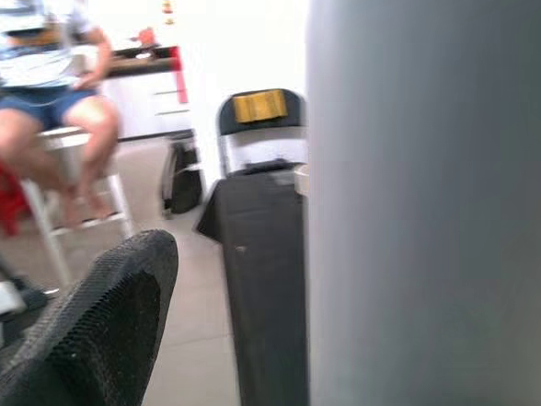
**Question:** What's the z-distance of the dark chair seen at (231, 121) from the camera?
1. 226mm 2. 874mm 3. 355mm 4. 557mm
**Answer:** 2. 874mm

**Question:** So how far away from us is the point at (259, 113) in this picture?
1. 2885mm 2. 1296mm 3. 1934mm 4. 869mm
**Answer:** 4. 869mm

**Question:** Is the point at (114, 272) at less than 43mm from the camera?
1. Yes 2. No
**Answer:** 2. No

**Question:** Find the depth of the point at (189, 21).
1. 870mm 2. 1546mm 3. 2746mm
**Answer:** 1. 870mm

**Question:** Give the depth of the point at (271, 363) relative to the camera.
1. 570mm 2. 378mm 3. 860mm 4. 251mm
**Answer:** 4. 251mm

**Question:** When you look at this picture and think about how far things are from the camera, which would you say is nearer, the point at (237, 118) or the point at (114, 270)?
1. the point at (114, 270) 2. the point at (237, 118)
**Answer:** 1. the point at (114, 270)

